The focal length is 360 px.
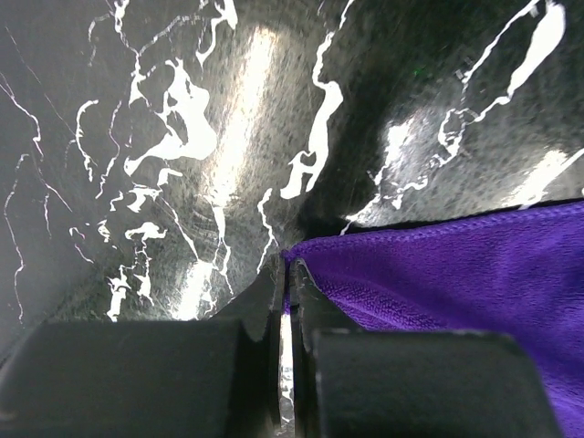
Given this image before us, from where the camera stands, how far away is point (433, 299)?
0.525ft

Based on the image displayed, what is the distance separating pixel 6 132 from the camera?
16.4 cm

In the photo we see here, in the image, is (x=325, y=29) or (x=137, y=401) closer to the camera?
(x=137, y=401)

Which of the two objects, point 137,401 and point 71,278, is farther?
point 71,278

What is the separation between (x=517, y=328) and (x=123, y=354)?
0.18 m

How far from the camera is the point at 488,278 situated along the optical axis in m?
0.15

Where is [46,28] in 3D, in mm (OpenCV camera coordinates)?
(-97, -76, 138)

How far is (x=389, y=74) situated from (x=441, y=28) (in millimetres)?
21

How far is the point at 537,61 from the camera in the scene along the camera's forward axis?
0.12 m

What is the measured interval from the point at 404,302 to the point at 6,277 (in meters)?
0.23

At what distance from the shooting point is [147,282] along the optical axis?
7.76 inches

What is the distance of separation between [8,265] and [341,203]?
0.652 ft

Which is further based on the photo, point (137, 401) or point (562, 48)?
point (562, 48)

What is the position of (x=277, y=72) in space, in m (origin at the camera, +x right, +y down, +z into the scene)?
(-0.006, -0.056, 0.133)

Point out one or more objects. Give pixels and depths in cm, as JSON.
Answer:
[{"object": "purple towel", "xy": [456, 275], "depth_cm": 15.7}]

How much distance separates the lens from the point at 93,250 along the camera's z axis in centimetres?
19.2

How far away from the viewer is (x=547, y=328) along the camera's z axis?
0.518 feet

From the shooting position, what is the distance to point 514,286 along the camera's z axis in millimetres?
154
